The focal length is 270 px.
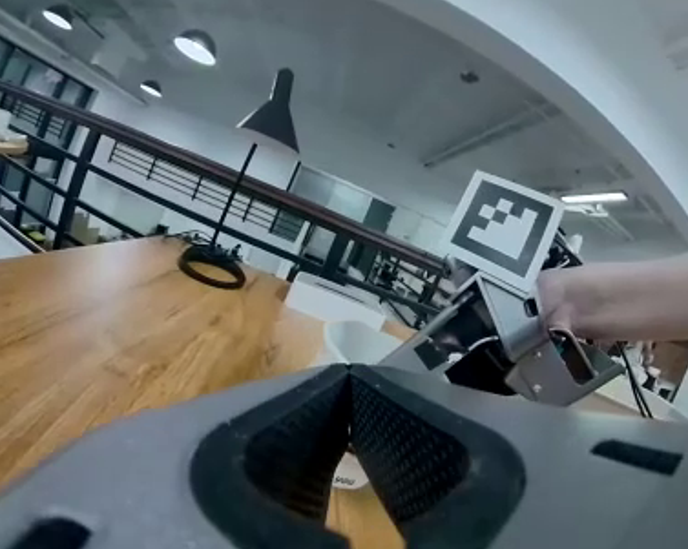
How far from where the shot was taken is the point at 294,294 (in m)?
0.565

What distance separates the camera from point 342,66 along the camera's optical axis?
10.694 feet

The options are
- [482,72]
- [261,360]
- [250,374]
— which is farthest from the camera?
[482,72]

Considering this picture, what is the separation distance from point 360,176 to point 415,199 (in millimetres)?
1308

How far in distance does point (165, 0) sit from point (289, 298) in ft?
16.176

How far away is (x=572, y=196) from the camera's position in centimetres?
343.7

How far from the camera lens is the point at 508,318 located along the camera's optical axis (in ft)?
0.505

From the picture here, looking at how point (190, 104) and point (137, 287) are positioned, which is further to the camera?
point (190, 104)

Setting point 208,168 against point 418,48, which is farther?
point 418,48

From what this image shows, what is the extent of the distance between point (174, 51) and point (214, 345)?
5940 millimetres

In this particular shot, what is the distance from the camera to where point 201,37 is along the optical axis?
2.015 metres

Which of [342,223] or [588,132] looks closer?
[342,223]

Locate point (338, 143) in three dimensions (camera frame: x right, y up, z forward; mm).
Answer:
(-114, 2679, 5175)

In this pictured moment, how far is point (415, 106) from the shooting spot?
3647 mm

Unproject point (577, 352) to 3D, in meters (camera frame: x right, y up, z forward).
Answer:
(0.169, -0.063, 0.165)

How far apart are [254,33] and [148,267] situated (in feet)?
14.250

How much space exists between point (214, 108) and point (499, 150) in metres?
5.399

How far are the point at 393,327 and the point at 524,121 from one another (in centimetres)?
374.8

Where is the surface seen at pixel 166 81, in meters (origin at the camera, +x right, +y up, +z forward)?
(-3.721, 3.872, 4.204)

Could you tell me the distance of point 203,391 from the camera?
0.804 feet

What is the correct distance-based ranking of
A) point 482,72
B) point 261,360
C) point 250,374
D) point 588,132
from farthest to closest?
point 482,72
point 588,132
point 261,360
point 250,374

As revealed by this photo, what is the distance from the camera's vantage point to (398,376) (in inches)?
4.12

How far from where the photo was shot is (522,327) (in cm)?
15.0
